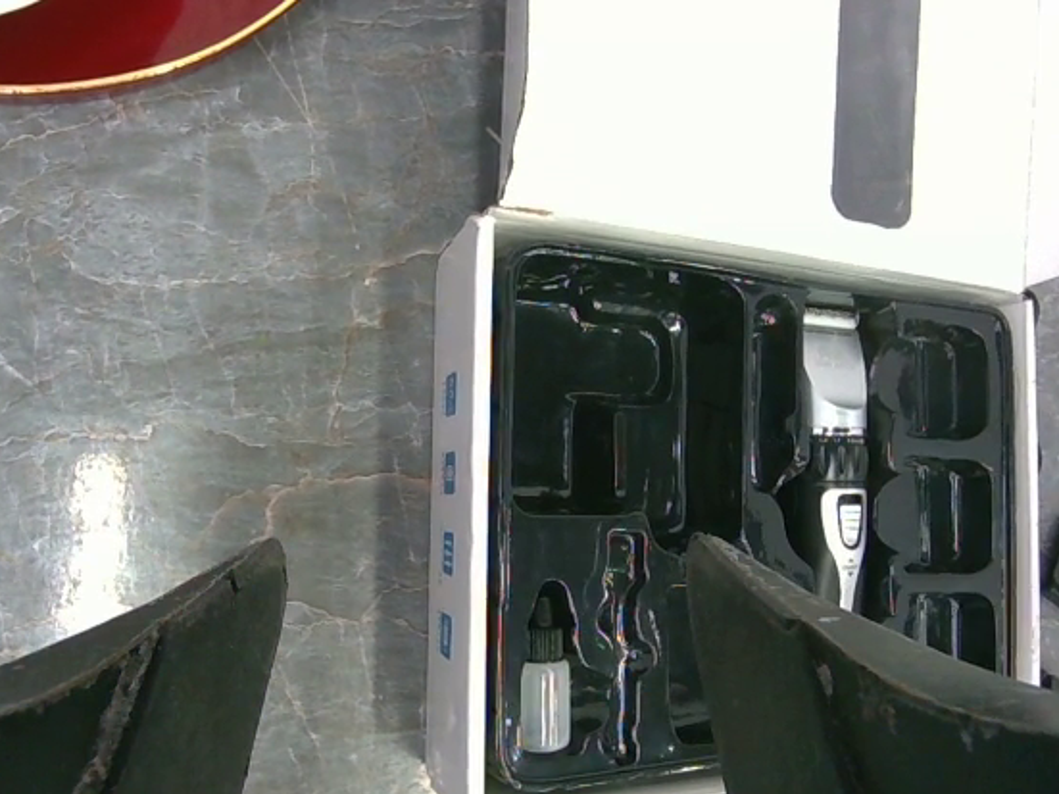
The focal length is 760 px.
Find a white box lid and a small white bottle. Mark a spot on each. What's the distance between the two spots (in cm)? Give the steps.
White box lid: at (664, 116), depth ≈ 27.3 cm
Small white bottle: at (544, 673), depth ≈ 26.5 cm
Gap in the image plane ≈ 20.5 cm
Depth gap = 27.3 - 26.5 = 0.8 cm
Straight-line distance = √(gap in the image plane² + depth gap²) = √(20.5² + 0.8²) = 20.5 cm
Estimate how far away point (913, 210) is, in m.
0.318
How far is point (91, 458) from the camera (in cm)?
26.5
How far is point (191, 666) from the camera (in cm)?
10.2
